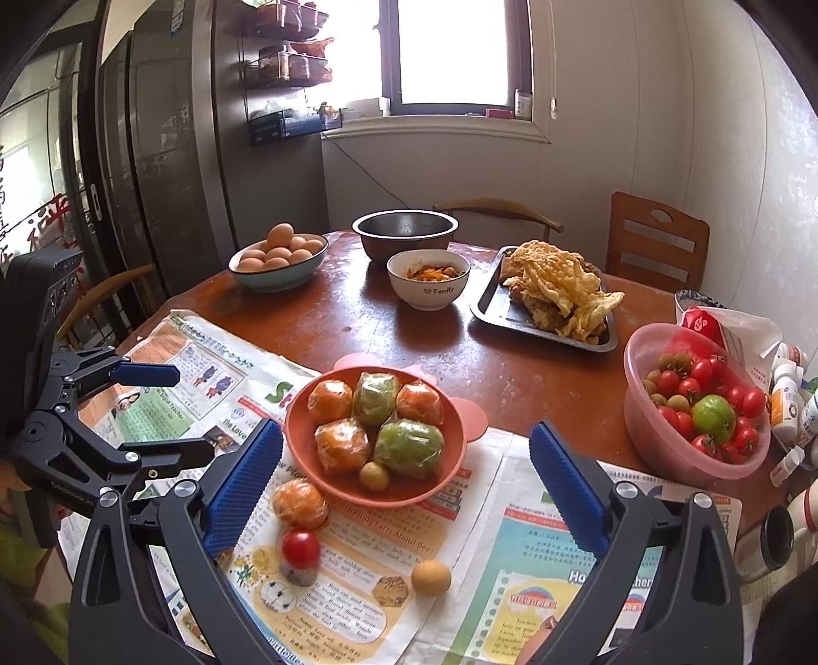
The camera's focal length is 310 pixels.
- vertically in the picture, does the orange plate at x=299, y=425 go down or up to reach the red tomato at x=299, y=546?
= down
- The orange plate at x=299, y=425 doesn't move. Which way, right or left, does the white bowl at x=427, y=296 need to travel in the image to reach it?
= left
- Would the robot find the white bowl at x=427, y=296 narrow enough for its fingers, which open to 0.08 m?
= No.
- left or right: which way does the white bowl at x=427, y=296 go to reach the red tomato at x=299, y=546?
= left
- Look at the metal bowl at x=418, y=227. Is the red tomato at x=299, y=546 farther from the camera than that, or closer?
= closer
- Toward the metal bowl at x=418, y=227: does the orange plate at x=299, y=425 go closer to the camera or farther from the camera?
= farther
